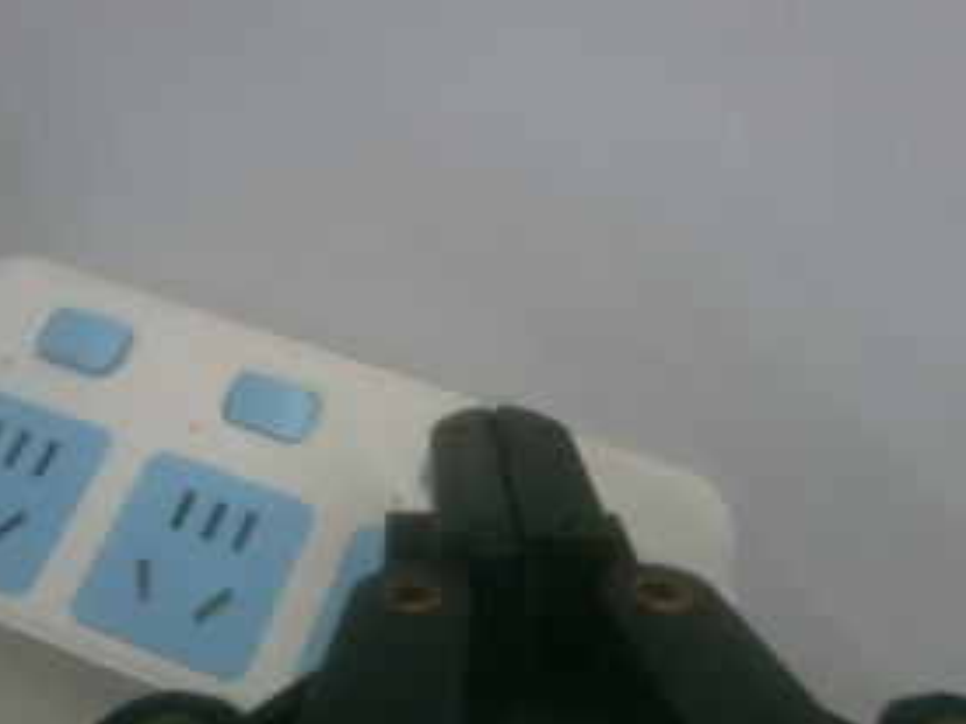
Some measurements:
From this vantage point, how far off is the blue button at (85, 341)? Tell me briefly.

Approximately 15.4 cm.

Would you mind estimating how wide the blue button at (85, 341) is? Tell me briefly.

1.3 cm

